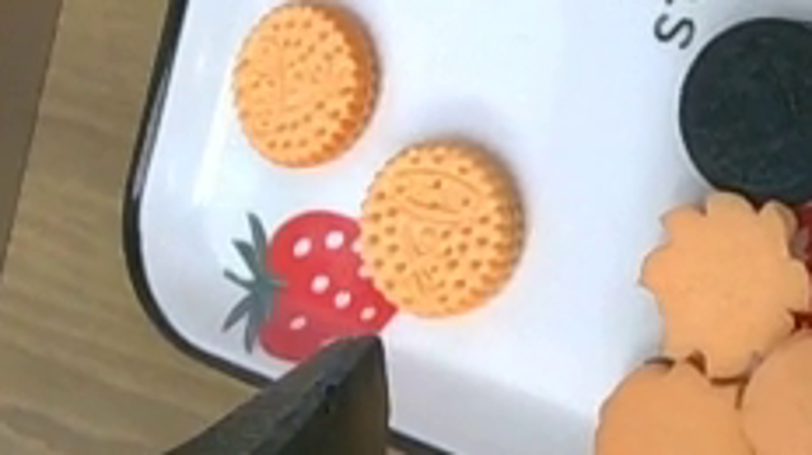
Measured from the camera, the orange cookie seen at <729, 285> is 32.6 cm away.
From the image, the width of the orange cookie seen at <729, 285> is estimated at 3.7 cm.
By my estimate, the white strawberry-print tray is 37.2 cm from the camera.
